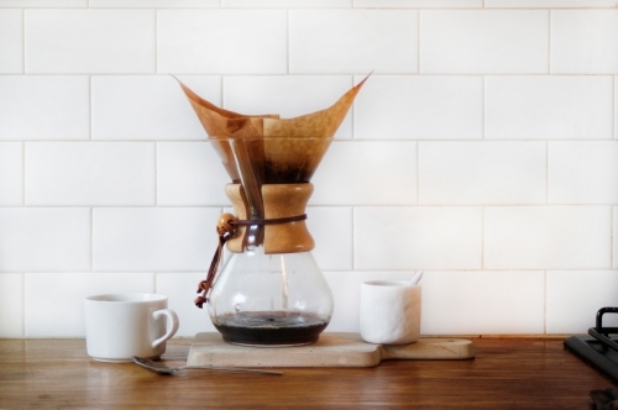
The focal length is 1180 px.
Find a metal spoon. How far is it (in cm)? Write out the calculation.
Pixel: (177, 369)
Edges: (134, 362), (282, 373)
Size in the image = √((282 - 134)² + (373 - 362)²) = 148 px
Real size ≈ 15.0 cm
Depth = focal length × real size / size in the image = 1180 × 15.0 / 148 = 119.6 cm
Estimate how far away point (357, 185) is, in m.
1.372
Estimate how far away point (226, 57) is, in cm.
136.5
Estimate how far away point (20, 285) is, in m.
1.370
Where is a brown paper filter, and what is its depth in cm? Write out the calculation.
Pixel: (270, 140)
Edges: (210, 137), (331, 137)
Size in the image = 331 - 210 = 121 px
Real size ≈ 12.5 cm
Depth = focal length × real size / size in the image = 1180 × 12.5 / 121 = 121.9 cm
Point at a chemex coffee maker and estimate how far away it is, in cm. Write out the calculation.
Pixel: (267, 225)
Edges: (265, 343), (270, 116)
Size in the image = √((270 - 265)² + (343 - 116)²) = 227 px
Real size ≈ 23.7 cm
Depth = focal length × real size / size in the image = 1180 × 23.7 / 227 = 123.2 cm
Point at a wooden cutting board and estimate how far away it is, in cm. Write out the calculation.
Pixel: (323, 352)
Edges: (189, 355), (474, 350)
Size in the image = √((474 - 189)² + (355 - 350)²) = 285 px
Real size ≈ 29.1 cm
Depth = focal length × real size / size in the image = 1180 × 29.1 / 285 = 120.5 cm
